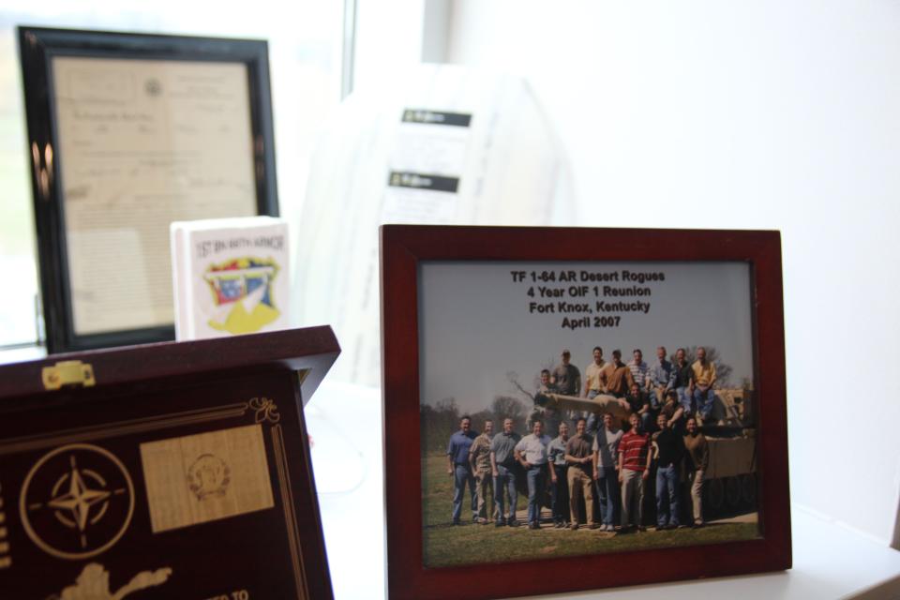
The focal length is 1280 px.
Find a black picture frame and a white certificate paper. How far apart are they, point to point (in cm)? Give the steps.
Black picture frame: pixel (49, 138), depth: about 117.7 cm
White certificate paper: pixel (144, 174), depth: about 124.3 cm
Gap in the image plane: about 7.7 cm
Depth gap = 124.3 - 117.7 = 6.6 cm
Total distance = sqrt(gap in the image plane^2 + depth gap^2) = sqrt(7.7^2 + 6.6^2) = 10.1 cm
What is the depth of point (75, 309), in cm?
120.1
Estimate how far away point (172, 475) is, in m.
0.777
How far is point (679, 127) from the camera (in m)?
1.129
